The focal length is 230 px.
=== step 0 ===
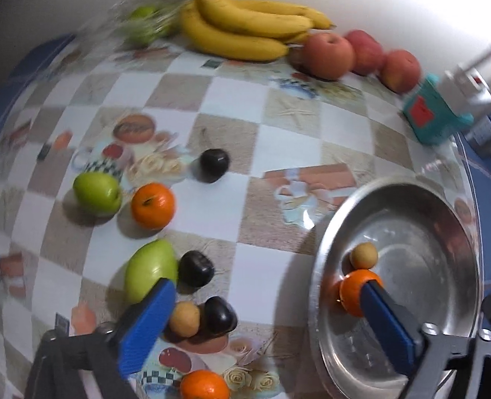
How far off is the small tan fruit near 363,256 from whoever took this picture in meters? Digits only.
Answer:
0.167
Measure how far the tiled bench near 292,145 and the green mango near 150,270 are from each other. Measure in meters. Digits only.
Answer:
0.172
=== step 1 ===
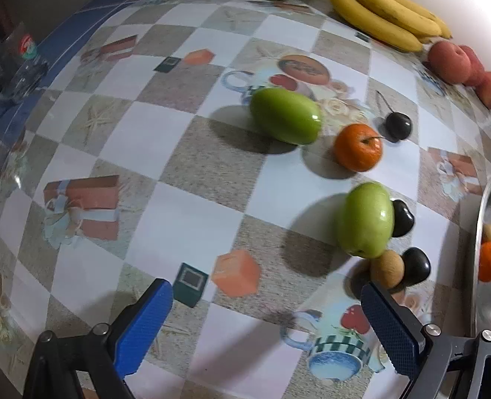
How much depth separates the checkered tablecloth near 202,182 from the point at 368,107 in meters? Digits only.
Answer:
0.025
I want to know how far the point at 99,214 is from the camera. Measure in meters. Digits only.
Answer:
0.149
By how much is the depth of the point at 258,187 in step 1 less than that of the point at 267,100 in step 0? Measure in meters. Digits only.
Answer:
0.086
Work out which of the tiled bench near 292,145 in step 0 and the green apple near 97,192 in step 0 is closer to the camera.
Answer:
green apple
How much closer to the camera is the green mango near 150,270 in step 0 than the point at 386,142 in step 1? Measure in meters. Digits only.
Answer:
0.033
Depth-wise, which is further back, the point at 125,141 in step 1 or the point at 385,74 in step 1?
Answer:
point at 385,74 in step 1
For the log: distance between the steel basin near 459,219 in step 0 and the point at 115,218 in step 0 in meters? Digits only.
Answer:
0.365
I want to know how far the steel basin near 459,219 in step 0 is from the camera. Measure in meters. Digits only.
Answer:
0.177
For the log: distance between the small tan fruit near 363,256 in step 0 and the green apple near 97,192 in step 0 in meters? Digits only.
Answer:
0.224
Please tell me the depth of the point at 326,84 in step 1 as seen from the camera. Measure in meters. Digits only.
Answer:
0.188
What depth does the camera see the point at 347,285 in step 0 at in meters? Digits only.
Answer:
0.154
